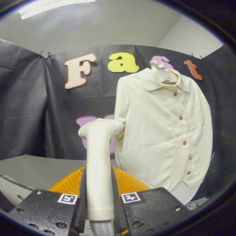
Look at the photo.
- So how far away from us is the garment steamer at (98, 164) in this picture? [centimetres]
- Around 11.8 cm.
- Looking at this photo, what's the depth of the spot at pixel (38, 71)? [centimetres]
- Depth: 60.8 cm.
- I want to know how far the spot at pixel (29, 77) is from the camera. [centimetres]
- 52.5 cm, roughly.
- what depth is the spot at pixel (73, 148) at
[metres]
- Estimated at 0.669 m.
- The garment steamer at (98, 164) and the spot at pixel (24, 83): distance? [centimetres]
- 78.2 cm
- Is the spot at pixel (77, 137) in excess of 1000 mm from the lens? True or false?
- false
